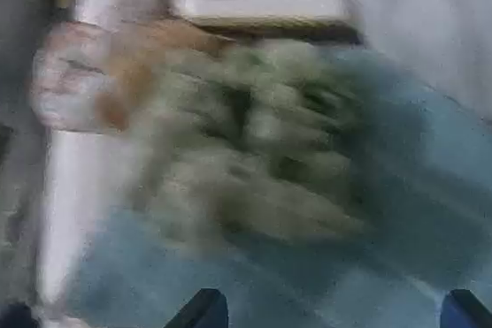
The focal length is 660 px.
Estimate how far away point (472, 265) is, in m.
0.193
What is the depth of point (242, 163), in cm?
19.1
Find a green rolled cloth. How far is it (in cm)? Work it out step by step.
Pixel: (250, 152)
Opposite edges: (133, 155), (359, 134)
Size in the image = √((359 - 133)² + (155 - 134)²) = 227 px
True size ≈ 6.9 cm
Depth = focal length · true size / size in the image = 660 · 6.9 / 227 = 20.1 cm
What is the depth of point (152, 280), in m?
0.222
